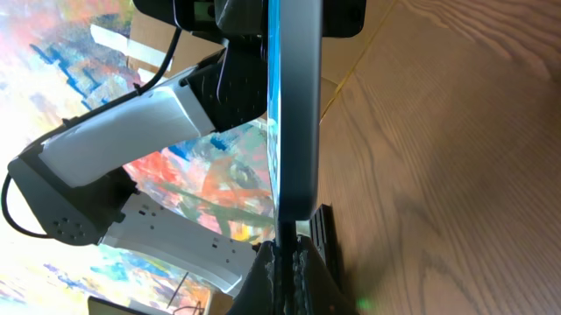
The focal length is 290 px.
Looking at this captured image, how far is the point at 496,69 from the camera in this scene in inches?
13.31

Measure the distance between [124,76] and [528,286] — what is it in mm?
969

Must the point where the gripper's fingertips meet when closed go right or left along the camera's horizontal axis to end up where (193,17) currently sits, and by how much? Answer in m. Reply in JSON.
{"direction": "left", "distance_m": 0.045}

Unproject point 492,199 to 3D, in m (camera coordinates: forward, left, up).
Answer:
(0.286, -0.217, -0.044)

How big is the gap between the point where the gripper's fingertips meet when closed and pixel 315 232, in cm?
51.6

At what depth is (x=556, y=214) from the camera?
231mm

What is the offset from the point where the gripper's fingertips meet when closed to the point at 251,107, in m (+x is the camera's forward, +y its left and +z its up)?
(0.145, 0.022, 0.076)

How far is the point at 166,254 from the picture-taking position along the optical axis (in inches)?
14.01

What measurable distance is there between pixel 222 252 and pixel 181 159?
71.3cm

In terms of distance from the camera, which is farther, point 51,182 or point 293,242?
point 51,182

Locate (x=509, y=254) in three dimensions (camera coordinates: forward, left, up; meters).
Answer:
(0.252, -0.207, -0.088)

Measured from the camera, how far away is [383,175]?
477 millimetres

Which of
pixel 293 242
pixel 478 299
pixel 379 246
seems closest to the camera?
pixel 293 242

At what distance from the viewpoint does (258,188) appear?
1.10 meters

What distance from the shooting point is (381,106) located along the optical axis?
0.56 meters

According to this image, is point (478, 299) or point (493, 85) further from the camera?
point (493, 85)

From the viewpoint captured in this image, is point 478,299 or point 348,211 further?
point 348,211

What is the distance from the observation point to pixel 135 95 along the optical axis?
0.894 feet

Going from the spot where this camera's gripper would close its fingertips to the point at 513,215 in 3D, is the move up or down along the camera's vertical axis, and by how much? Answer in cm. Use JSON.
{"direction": "down", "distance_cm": 2.1}

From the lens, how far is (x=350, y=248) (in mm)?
489

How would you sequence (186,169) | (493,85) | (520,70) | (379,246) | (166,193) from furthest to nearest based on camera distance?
(166,193) → (186,169) → (379,246) → (493,85) → (520,70)

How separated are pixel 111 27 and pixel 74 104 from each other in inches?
12.04

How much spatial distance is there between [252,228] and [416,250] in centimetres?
93.1

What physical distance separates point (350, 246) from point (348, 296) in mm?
80

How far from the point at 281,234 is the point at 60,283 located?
203.1cm

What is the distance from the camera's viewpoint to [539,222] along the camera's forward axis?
0.24 meters

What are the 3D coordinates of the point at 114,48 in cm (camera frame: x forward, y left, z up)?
(80.1, 46.4, 30.5)
